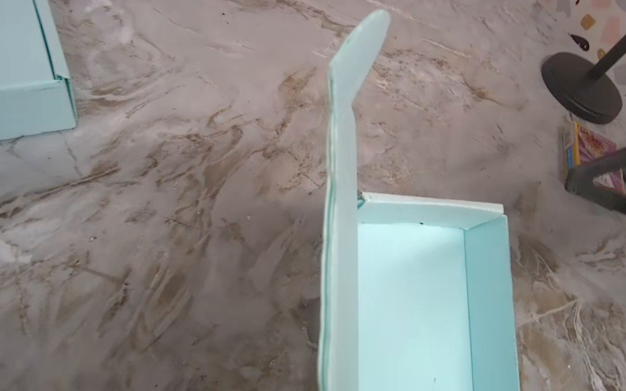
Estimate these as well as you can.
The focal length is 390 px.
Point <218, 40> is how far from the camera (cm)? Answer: 38.8 cm
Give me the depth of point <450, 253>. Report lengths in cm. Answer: 26.6 cm
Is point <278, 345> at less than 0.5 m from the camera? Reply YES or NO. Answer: YES
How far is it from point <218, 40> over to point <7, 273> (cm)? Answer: 25.3 cm
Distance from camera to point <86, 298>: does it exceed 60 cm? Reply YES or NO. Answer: NO
